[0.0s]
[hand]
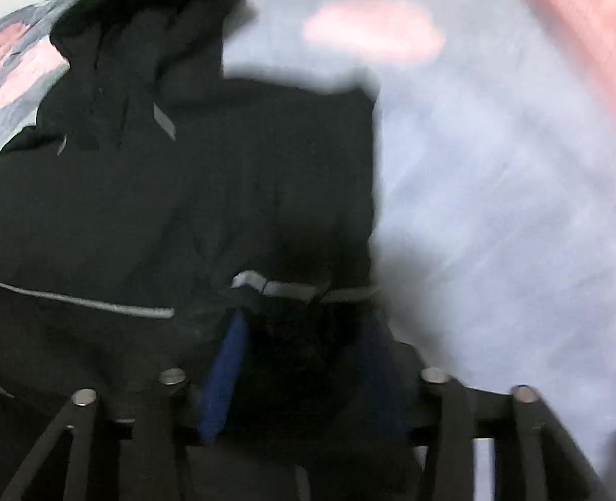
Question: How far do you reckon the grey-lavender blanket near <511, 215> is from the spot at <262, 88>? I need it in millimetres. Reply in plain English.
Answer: 185 millimeters or so.

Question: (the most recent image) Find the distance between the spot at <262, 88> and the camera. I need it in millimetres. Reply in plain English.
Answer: Looks like 193 millimeters.

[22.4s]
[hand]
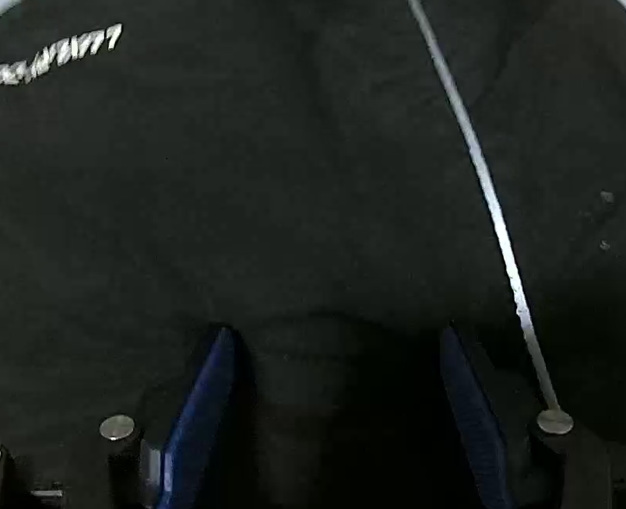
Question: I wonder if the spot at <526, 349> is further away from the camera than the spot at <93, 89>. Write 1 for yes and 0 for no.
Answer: 0

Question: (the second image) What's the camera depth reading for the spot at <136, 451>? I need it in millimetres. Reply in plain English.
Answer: 69 millimeters or so.

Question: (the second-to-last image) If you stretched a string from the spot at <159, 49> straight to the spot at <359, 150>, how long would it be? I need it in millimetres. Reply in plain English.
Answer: It's about 209 millimeters.

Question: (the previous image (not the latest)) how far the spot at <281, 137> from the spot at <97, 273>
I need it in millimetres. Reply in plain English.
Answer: Straight line: 140 millimeters.

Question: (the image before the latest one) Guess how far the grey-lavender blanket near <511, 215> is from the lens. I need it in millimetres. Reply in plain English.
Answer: The camera is 165 millimeters from the grey-lavender blanket near <511, 215>.

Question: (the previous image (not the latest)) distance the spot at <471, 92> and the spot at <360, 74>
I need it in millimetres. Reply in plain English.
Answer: 90 millimeters or so.

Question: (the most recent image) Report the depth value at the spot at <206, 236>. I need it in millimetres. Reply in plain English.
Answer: Approximately 122 millimeters.

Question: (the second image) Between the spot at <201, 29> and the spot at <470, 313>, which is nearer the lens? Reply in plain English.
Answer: Going with the spot at <470, 313>.

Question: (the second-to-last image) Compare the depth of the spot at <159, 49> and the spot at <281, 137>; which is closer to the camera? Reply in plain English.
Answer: The spot at <281, 137>, I think.

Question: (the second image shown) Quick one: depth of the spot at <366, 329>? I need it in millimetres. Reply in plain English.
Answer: About 113 millimeters.

